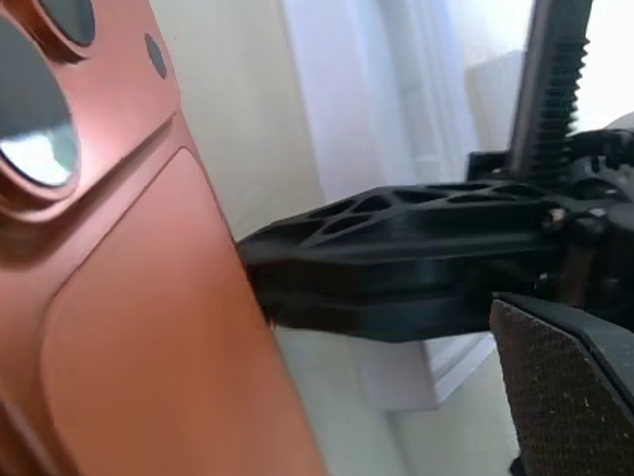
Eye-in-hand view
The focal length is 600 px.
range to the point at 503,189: 14.5 cm
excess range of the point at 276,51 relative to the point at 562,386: 8.1 cm
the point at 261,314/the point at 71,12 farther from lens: the point at 261,314
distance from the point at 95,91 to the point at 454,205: 8.3 cm
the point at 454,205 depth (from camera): 13.1 cm
